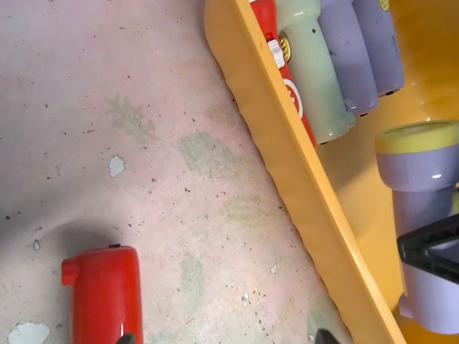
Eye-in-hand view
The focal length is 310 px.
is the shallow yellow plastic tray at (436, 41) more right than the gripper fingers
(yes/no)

Yes.

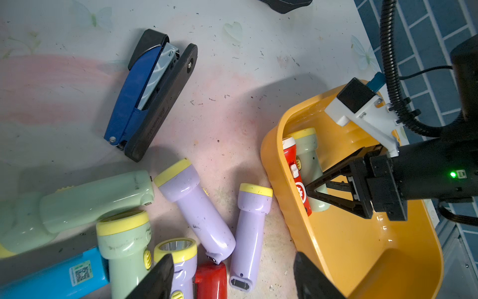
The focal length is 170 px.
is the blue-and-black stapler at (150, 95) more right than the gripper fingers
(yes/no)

No.

